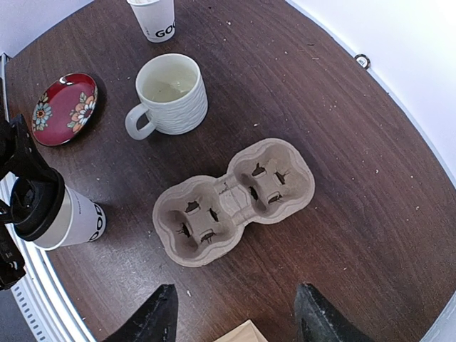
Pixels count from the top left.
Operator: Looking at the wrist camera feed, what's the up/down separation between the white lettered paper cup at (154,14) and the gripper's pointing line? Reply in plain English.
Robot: Nudge it 19.6 centimetres up.
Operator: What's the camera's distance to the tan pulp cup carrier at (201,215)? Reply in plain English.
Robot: I'd say 33.5 centimetres.
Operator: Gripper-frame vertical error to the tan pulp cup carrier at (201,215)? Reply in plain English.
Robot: The gripper should go 10.7 centimetres down.
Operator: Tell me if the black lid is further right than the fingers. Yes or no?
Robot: no
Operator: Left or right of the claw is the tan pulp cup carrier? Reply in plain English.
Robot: Left for the tan pulp cup carrier.
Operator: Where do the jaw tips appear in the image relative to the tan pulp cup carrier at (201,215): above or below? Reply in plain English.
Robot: The jaw tips appear below the tan pulp cup carrier at (201,215) in the image.
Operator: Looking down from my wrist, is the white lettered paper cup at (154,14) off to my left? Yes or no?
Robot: yes
